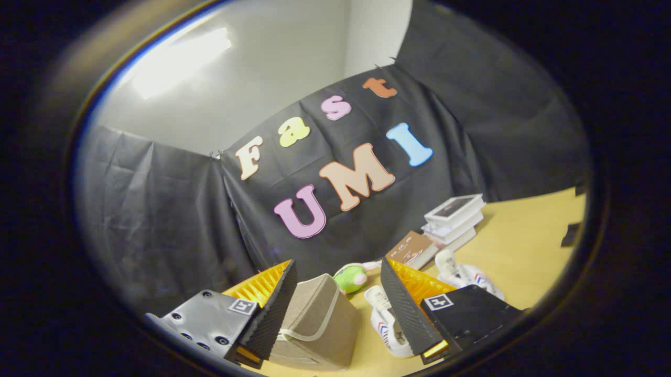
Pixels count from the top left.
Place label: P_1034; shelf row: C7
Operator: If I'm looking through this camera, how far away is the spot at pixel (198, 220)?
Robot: 81.4 cm.
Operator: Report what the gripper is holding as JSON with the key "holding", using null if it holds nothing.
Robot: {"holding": null}
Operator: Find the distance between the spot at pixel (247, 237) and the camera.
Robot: 104.3 cm.
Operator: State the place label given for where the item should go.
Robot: P_1034
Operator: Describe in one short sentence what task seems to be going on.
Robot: A gripper seems to be about to handle or tidy items on a table.
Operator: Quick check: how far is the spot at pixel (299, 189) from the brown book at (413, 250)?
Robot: 77.7 cm.
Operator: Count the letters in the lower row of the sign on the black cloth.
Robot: Three letters
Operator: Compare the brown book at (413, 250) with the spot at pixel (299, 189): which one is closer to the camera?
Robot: The brown book at (413, 250).
